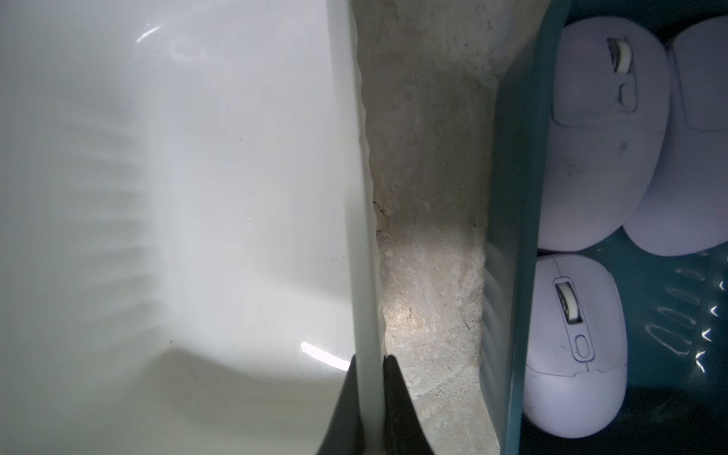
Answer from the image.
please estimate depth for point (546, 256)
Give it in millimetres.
The camera is 144 mm from point (546, 256).

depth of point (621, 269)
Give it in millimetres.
About 159 mm.

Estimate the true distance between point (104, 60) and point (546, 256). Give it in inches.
Approximately 10.2 in.

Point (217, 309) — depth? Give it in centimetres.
That's 15.1 cm.

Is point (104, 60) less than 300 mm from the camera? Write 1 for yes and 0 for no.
1

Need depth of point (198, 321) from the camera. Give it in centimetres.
The depth is 15.1 cm.

